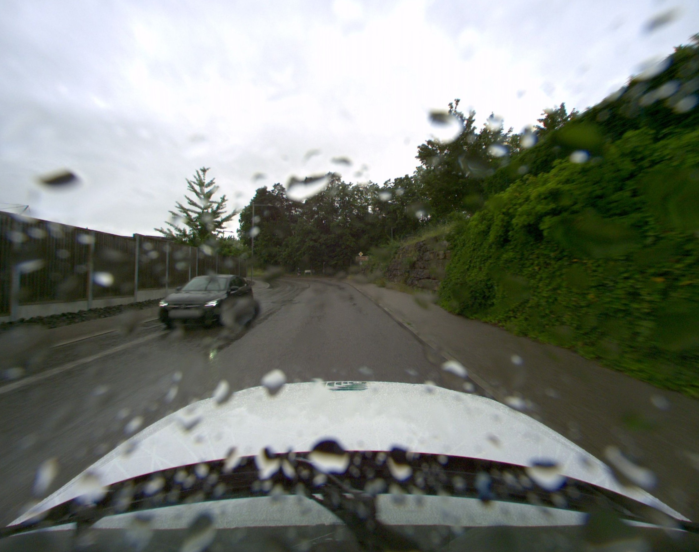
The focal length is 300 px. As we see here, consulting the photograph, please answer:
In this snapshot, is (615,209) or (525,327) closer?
(615,209)

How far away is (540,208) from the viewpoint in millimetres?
6621

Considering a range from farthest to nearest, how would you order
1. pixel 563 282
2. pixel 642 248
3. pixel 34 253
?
pixel 34 253 → pixel 563 282 → pixel 642 248

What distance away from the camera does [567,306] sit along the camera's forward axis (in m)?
5.71

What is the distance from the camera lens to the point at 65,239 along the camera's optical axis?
945cm

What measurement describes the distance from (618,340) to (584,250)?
5.95 ft

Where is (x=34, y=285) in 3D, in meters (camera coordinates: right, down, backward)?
(-9.24, 0.29, -8.51)

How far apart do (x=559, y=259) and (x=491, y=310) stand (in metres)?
2.25

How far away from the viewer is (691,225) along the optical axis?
4006 millimetres

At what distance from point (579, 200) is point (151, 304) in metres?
14.5

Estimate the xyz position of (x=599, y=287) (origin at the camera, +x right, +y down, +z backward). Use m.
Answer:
(4.08, 0.18, -5.15)

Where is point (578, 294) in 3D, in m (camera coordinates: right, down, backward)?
(4.00, 0.32, -5.50)

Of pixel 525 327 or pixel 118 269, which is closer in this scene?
pixel 525 327

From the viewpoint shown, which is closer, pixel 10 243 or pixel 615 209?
pixel 615 209

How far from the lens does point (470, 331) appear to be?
6.86m

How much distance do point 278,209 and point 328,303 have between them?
60687mm

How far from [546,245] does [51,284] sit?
13683mm

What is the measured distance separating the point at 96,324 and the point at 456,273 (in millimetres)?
11359

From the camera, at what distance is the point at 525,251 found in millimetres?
7268

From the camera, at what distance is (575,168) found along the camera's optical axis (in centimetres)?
544

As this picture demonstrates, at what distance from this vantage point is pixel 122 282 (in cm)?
1213

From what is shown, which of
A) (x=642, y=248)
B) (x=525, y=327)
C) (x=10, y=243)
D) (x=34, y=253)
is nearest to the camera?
(x=642, y=248)

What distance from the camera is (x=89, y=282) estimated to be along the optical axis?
10439mm
